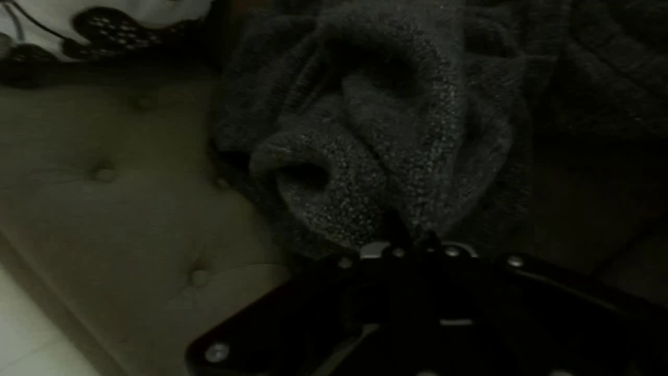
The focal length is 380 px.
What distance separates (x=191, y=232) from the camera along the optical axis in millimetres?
420

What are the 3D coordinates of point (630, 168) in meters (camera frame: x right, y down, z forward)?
(0.297, -0.021, 0.387)

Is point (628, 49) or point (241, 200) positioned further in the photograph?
point (241, 200)

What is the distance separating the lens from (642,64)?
1.117 ft

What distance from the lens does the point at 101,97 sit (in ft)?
1.540

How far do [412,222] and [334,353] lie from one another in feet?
0.163

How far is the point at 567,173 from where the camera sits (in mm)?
409

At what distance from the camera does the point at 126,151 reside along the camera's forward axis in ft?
1.453

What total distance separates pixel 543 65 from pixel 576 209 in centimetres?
15.8

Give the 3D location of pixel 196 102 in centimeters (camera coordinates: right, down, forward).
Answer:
(-19.1, -12.0, 52.4)

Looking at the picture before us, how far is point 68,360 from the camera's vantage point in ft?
1.347

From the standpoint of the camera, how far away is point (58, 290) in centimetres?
37.0

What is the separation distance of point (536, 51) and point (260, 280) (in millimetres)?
369

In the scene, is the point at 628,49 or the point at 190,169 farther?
the point at 190,169

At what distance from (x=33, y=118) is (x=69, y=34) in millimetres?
100

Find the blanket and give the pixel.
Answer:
(386,120)

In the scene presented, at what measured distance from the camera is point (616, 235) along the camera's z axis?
0.401 meters
